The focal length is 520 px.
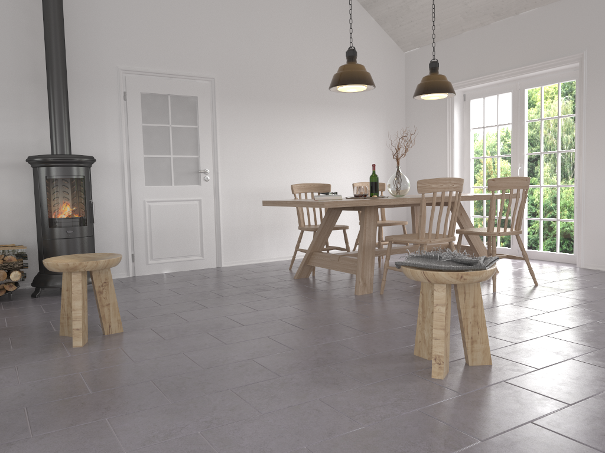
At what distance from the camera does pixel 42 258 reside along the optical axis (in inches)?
175

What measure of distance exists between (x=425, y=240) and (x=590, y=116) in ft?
8.18

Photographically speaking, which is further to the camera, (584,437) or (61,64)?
(61,64)

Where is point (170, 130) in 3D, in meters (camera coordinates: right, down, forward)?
(-1.37, -1.01, 5.45)

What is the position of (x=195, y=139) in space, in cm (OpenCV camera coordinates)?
(-115, -93, 561)

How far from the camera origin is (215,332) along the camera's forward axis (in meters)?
3.13

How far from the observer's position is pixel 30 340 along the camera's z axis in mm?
3081

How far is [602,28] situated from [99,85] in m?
4.76

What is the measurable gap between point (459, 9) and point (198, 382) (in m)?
5.26

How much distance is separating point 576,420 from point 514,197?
3.50 m

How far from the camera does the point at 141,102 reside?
5.29 m

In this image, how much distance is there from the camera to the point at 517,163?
590 cm

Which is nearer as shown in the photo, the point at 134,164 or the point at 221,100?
the point at 134,164

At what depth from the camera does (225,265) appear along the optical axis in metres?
5.83

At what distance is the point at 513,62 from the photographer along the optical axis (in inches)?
223

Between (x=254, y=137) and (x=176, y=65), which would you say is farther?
(x=254, y=137)

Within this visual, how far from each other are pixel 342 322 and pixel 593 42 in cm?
378

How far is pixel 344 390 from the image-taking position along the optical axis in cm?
220

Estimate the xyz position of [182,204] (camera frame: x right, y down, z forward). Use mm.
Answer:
(-1266, -228, 5544)

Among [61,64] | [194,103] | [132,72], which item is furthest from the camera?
[194,103]

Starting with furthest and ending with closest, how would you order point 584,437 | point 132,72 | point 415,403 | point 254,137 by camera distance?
point 254,137 → point 132,72 → point 415,403 → point 584,437

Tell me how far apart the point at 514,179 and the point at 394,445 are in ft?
9.84

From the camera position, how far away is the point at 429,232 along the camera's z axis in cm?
380
